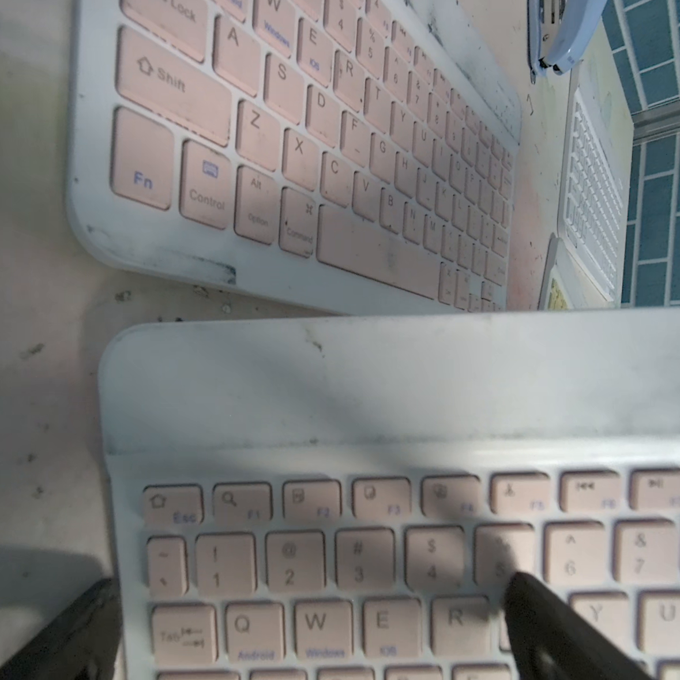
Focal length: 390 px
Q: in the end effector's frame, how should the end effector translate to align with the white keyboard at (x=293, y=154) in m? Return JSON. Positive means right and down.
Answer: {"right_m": -0.007, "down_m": -0.087}
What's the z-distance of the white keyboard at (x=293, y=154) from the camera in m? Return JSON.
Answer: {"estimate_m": 0.122}
